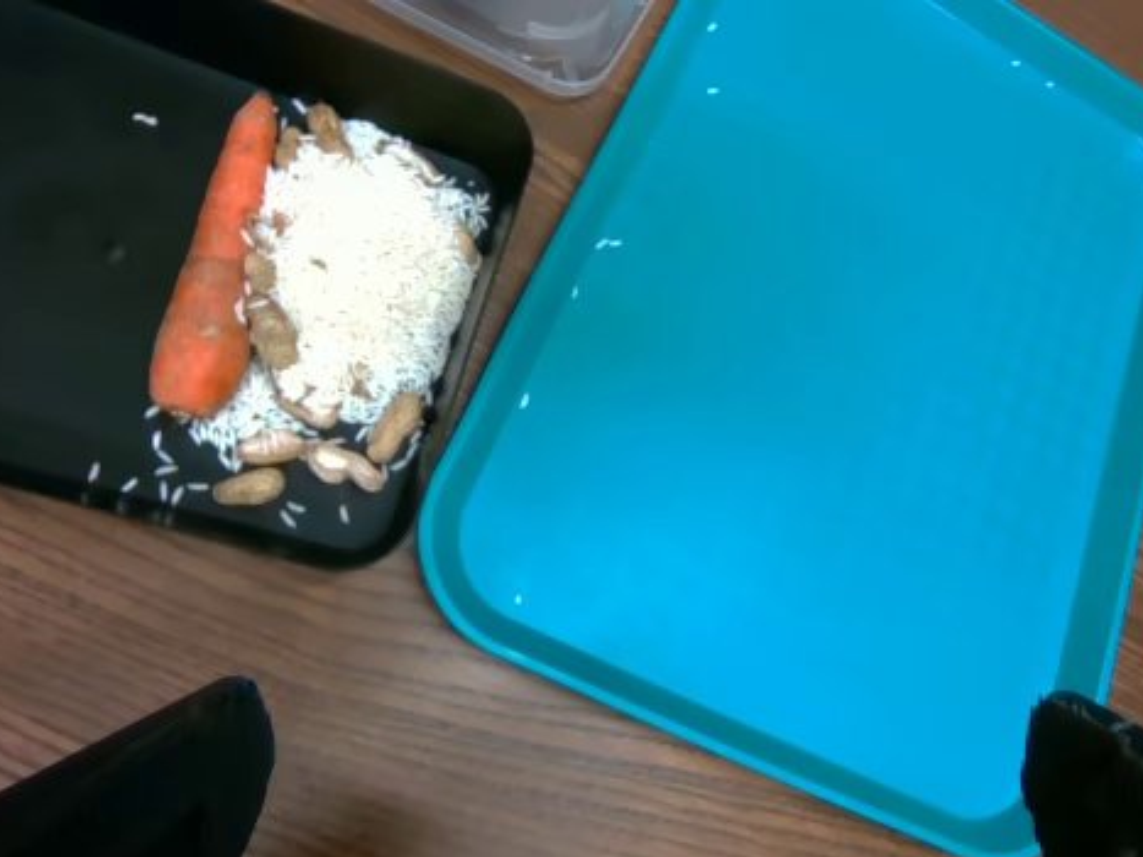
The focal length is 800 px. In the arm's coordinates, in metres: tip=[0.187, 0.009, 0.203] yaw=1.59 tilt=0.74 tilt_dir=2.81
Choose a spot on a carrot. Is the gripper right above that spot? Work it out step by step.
Carrot: at (211, 255)
Where the gripper would land: (473, 659)
Offset right in the picture ~ -0.098 m
Offset up in the picture ~ 0.134 m
Picture right, in the arm's axes = (cos(yaw), sin(yaw)) = (cos(1.59), sin(1.59)) = (-0.019, 1.000)
Picture up, in the arm's axes = (-sin(yaw), cos(yaw)) = (-1.000, -0.019)
Move = offset right * picture right + offset up * picture up = -0.098 * (-0.019, 1.000) + 0.134 * (-1.000, -0.019) = (-0.132, -0.101) m
New position = tip + move = (0.187, 0.009) + (-0.132, -0.101) = (0.055, -0.092) m
Distance to move = sqrt((-0.132)**2 + (-0.101)**2) = 0.166 m
Lined up (within 0.02 m)? 0.166 >= 0.02, so no
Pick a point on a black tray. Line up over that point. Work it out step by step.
Black tray: at (13, 273)
Where the gripper would land: (473, 659)
Offset right in the picture ~ -0.166 m
Offset up in the picture ~ 0.129 m
Picture right, in the arm's axes = (cos(yaw), sin(yaw)) = (cos(1.59), sin(1.59)) = (-0.019, 1.000)
Picture up, in the arm's axes = (-sin(yaw), cos(yaw)) = (-1.000, -0.019)
Move = offset right * picture right + offset up * picture up = -0.166 * (-0.019, 1.000) + 0.129 * (-1.000, -0.019) = (-0.126, -0.168) m
New position = tip + move = (0.187, 0.009) + (-0.126, -0.168) = (0.061, -0.159) m
Distance to move = sqrt((-0.126)**2 + (-0.168)**2) = 0.210 m
Lined up already (within 0.02 m)? 0.210 >= 0.02, so no
